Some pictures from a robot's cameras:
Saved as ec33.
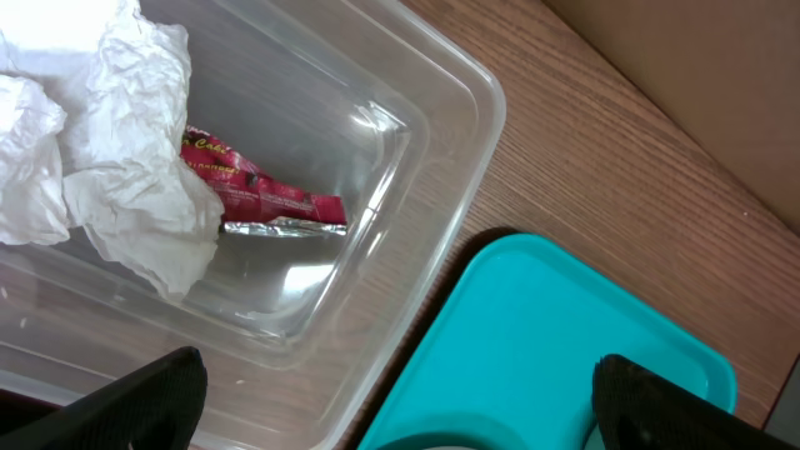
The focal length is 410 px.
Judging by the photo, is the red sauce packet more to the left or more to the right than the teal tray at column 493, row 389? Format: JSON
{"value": "left"}
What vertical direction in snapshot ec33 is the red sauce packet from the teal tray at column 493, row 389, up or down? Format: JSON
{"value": "up"}
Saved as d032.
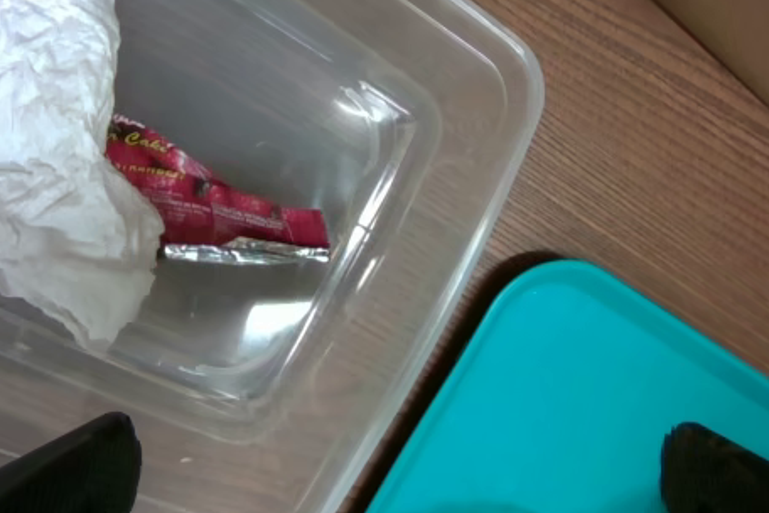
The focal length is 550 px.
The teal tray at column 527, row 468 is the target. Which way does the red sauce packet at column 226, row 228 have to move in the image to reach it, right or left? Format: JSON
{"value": "right"}
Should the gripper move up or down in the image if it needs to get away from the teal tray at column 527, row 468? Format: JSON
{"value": "up"}
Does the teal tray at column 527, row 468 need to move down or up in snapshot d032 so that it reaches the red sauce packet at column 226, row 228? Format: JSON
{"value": "up"}
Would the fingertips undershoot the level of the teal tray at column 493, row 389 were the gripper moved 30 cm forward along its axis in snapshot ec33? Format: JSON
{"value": false}
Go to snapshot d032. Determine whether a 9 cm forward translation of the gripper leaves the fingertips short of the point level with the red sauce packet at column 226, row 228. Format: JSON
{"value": true}
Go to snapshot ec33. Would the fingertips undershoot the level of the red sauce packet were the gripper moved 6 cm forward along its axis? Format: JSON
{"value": true}
